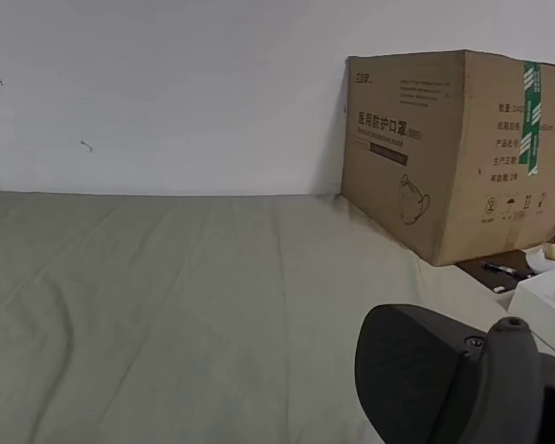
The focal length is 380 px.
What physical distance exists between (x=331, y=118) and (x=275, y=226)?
0.499m

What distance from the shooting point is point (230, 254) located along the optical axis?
0.883 m

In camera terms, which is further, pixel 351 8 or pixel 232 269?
pixel 351 8

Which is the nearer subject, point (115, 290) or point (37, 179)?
point (115, 290)

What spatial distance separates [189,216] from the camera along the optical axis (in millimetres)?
1081

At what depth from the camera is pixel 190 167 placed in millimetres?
1255

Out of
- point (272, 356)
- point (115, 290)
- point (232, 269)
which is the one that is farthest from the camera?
point (232, 269)

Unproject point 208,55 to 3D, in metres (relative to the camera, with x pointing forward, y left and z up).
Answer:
(1.133, 0.209, 0.539)

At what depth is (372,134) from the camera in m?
1.191

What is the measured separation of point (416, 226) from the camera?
38.75 inches

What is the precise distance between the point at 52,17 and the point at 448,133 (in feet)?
4.009

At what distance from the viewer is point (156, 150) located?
3.934ft

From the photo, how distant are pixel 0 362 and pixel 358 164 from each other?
3.812ft

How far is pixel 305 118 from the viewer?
4.285ft

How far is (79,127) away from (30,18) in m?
0.423

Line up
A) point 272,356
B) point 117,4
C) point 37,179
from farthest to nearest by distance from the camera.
point 37,179 > point 117,4 > point 272,356

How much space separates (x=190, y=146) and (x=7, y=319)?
0.852 meters

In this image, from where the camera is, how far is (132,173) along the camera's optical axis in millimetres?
1205

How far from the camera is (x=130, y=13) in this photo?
1006 millimetres

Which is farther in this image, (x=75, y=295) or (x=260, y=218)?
(x=260, y=218)

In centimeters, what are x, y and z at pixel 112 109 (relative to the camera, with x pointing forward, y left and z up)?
(110.6, 53.4, 36.4)

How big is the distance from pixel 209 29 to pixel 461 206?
915 millimetres

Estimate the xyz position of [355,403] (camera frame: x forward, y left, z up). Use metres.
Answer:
(0.497, -0.121, -0.250)
